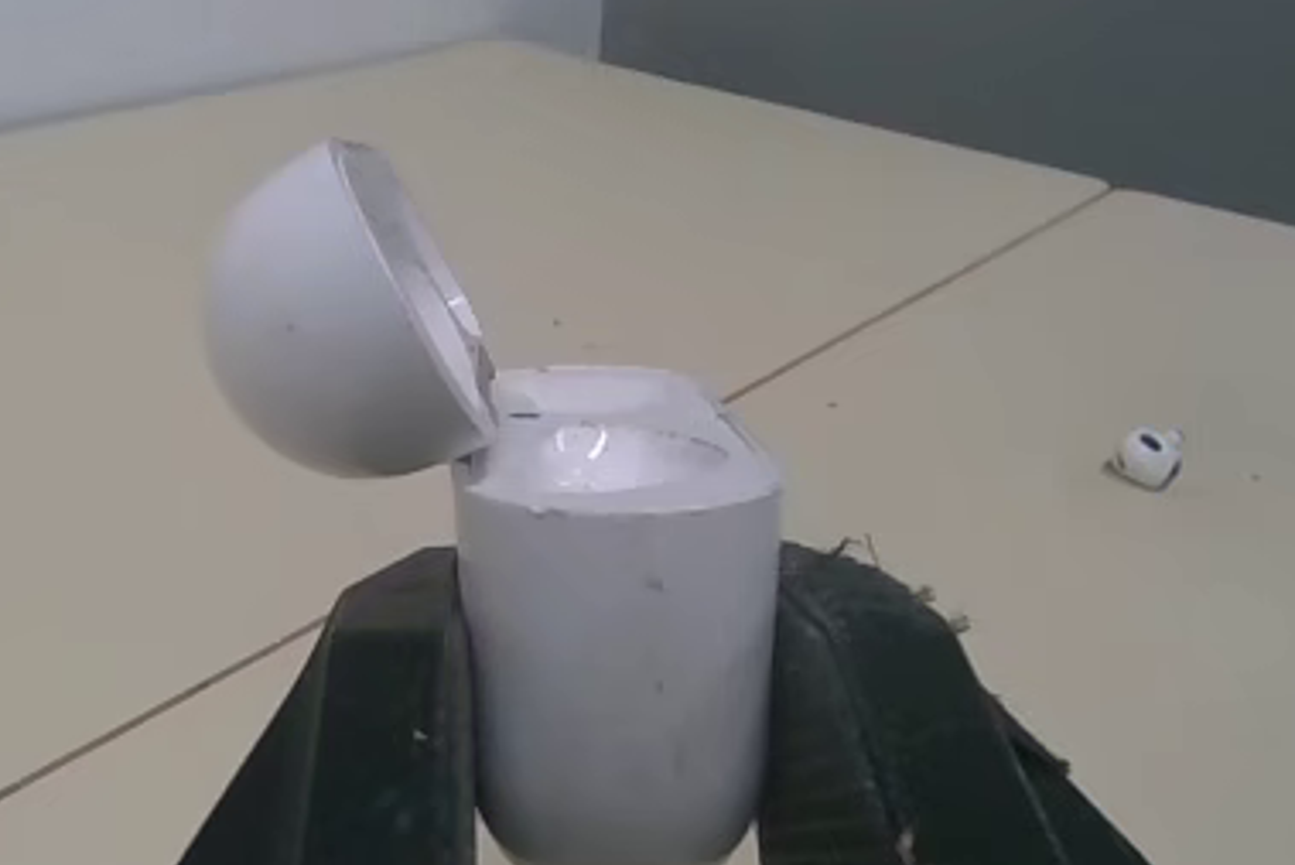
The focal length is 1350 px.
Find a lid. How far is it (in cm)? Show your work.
Pixel: (350, 360)
Opposite edges: (257, 192), (416, 471)
Apparent span = √((416 - 257)² + (471 - 192)²) = 321 px
Physical span ≈ 1.9 cm
Depth = focal length · physical span / apparent span = 1350 · 1.9 / 321 = 8.0 cm
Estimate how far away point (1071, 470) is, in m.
0.35
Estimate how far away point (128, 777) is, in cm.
24.0
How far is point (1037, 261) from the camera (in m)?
0.51
